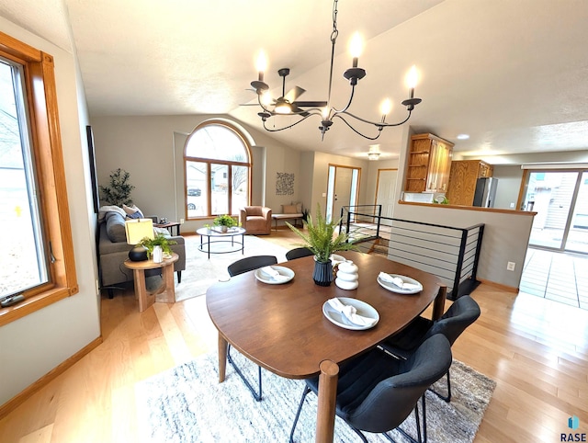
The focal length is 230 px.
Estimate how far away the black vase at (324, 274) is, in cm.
151.9
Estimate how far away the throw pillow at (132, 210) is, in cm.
427.0
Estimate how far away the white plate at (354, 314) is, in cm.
119.8
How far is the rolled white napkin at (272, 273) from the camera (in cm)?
158.3
